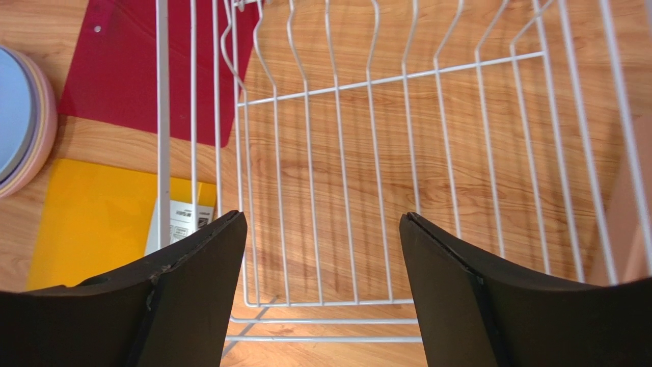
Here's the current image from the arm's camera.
What forward advance puts the fingertips level with the small peach divided tray at (42, 140)? -> That'd be 20.5 centimeters.
What forward advance puts the fingertips level with the dish rack at (322, 130)? -> That'd be 16.5 centimeters.
How far left or right should I steer the arm to line up with the dish rack at (322, 130)? -> For the dish rack at (322, 130): 0.1 centimeters to the right.
